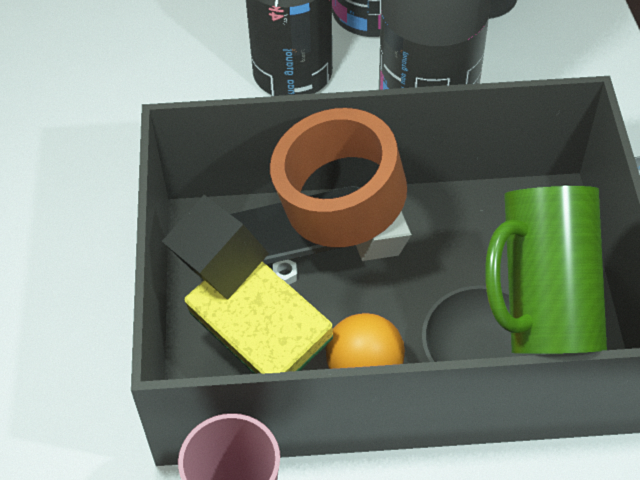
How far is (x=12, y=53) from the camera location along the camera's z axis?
3.649ft

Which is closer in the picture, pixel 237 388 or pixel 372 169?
pixel 237 388

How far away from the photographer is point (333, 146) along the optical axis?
0.900 metres

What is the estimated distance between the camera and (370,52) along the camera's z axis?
3.618 feet

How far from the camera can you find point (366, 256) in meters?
0.884

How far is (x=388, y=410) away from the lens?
0.801m

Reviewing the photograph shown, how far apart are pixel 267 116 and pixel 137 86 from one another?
217mm

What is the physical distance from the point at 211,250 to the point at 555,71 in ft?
1.448

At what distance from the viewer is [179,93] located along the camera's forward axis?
107.6 centimetres

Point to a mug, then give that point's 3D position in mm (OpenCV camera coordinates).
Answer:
(550, 271), at (155, 21, 758)

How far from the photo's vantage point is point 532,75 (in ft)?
3.544

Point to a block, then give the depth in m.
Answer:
(216, 246), 0.812 m

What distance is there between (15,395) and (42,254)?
0.136 meters

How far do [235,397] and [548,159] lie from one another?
380mm

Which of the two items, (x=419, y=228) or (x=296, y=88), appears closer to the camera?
(x=419, y=228)

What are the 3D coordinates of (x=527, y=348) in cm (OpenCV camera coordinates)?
(14.1, 7.4, 76.5)

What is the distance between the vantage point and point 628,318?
0.884 m

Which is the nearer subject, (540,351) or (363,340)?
(540,351)

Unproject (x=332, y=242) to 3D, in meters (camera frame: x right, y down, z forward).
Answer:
(0.010, 0.002, 0.861)
